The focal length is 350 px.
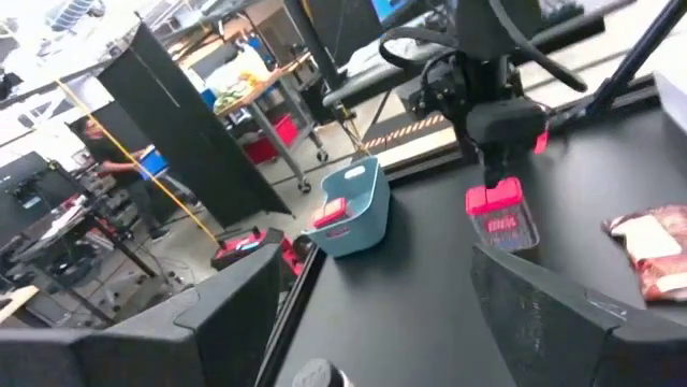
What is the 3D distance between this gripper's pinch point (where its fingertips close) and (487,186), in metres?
0.313

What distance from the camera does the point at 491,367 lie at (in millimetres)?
341

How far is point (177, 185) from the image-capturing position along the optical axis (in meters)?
3.941

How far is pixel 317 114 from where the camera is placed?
3919 mm

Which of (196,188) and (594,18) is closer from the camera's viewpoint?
(594,18)

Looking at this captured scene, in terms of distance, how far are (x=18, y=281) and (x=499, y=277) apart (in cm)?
373.8

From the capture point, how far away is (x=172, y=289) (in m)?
3.130

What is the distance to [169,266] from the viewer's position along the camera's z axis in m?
3.723

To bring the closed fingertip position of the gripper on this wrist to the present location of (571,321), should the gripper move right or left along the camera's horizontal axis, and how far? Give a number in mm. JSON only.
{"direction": "right", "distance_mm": 32}

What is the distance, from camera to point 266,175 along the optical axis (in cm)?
389.6

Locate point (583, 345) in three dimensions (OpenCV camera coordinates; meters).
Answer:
(0.043, 0.027, 0.063)

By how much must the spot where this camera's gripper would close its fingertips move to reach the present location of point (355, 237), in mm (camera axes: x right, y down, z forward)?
(5, 48, 475)

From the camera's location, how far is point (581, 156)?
1.654ft

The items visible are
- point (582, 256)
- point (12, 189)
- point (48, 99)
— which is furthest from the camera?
point (48, 99)

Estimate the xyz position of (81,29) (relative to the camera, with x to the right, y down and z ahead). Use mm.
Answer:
(-3253, -2045, 4211)

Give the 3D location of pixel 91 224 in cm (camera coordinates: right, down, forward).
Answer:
(-217.3, 23.4, 293.5)

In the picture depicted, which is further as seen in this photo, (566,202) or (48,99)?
(48,99)

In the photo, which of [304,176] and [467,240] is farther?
[304,176]

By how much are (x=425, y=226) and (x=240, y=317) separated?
0.518 m

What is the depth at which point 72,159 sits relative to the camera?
4460mm

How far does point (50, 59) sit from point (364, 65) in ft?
16.065

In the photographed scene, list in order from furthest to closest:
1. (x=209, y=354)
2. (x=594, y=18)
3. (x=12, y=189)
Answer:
(x=12, y=189) > (x=594, y=18) > (x=209, y=354)

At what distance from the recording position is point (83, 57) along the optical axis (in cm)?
430.6

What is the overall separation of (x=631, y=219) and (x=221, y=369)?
18.15 inches

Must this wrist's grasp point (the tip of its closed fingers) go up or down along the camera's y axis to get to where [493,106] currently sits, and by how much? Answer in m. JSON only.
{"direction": "up", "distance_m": 0.101}

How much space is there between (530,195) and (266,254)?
1.628 feet

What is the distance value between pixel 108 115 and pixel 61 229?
136.9 cm
